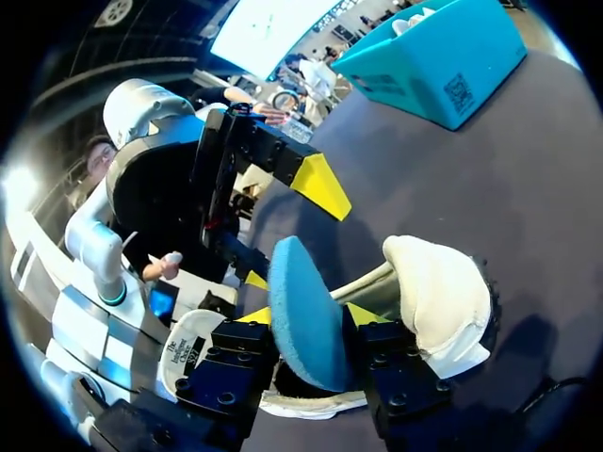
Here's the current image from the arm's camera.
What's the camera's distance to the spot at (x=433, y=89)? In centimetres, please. 15.3
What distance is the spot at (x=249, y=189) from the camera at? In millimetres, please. 4285
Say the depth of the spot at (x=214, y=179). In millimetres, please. 138
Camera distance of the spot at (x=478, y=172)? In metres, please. 0.148
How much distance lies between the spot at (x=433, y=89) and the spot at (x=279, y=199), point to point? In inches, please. 21.7
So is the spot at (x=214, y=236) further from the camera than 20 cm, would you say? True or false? False.
